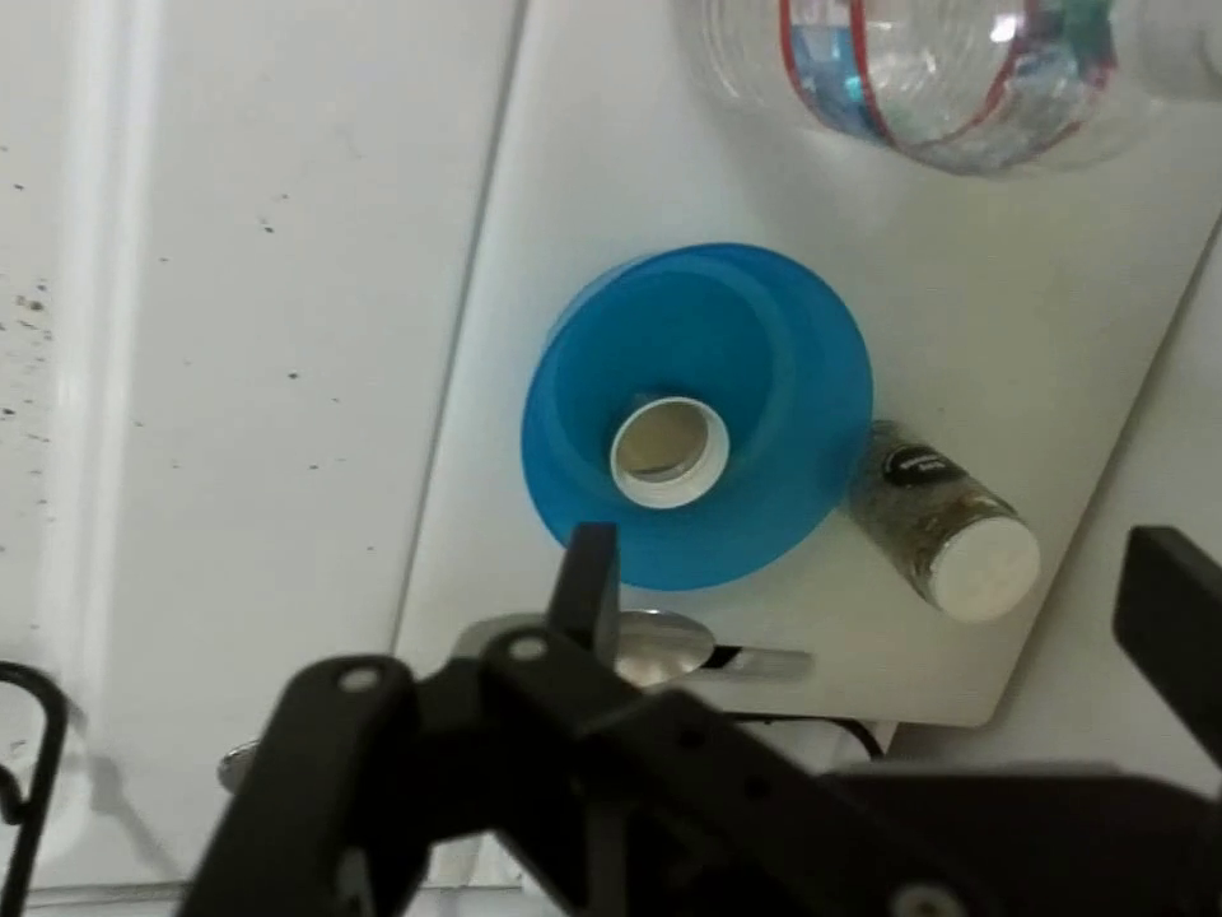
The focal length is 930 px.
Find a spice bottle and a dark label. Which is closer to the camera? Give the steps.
Spice bottle: pixel (951, 533), depth ~ 30.3 cm
Dark label: pixel (917, 466), depth ~ 33.7 cm
Compare the depths: 30.3 < 33.7
Closer to the camera: spice bottle
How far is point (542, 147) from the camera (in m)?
0.303
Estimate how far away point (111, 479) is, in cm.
31.1
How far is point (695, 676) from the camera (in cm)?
40.8
